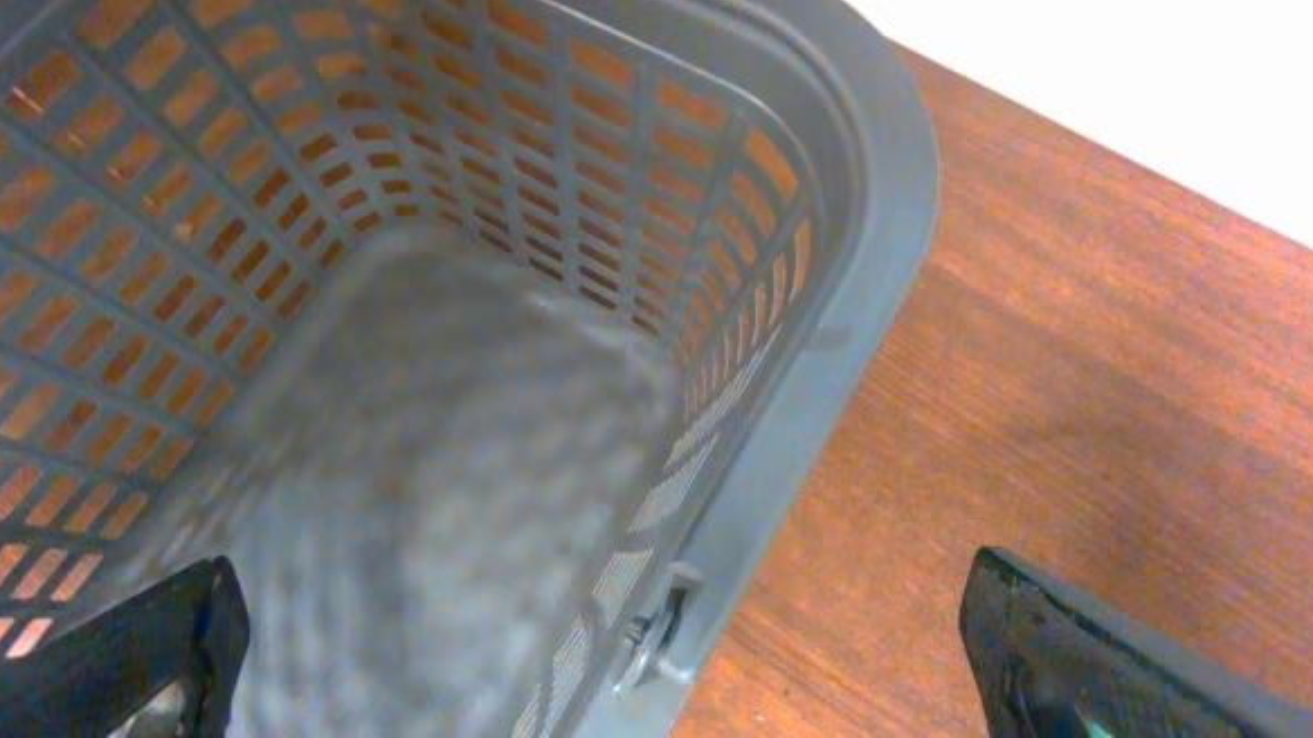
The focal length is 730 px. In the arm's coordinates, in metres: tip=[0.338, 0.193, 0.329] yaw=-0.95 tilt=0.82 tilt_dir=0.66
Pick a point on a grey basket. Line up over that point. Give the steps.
Grey basket: at (205, 106)
Going straight down, the gripper lands at: (616, 602)
Error right in the image: about -0.187 m
Error up in the image: about 0.205 m
Image right, in the arm's axes = (cos(yaw), sin(yaw)) = (cos(-0.95), sin(-0.95)) = (0.582, -0.813)
Image up, in the arm's axes = (-sin(yaw), cos(yaw)) = (0.813, 0.582)
Move = error right * image right + error up * image up = -0.187 * (0.582, -0.813) + 0.205 * (0.813, 0.582) = (0.058, 0.271) m
New position = tip + move = (0.338, 0.193) + (0.058, 0.271) = (0.396, 0.464) m
Length of the move = sqrt(0.058^2 + 0.271^2) = 0.277 m
Lined up already (within 0.02 m)? 0.277 >= 0.02, so no
